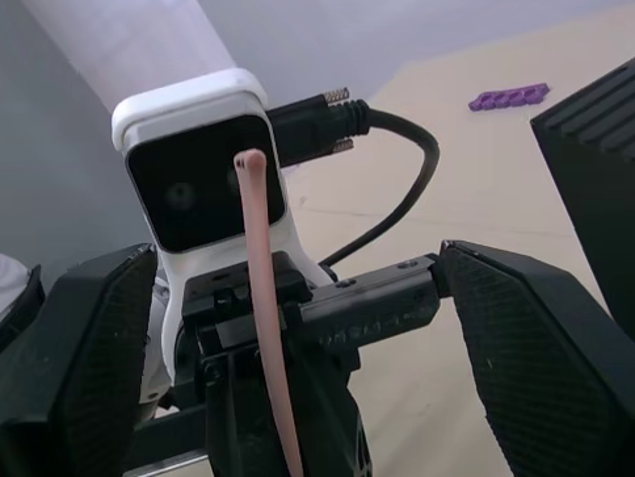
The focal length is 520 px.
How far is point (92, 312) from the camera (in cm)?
7.0
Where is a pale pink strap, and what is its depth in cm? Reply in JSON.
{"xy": [251, 162], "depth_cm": 9.3}
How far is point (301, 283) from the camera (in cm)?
14.5
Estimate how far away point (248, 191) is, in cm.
9.4
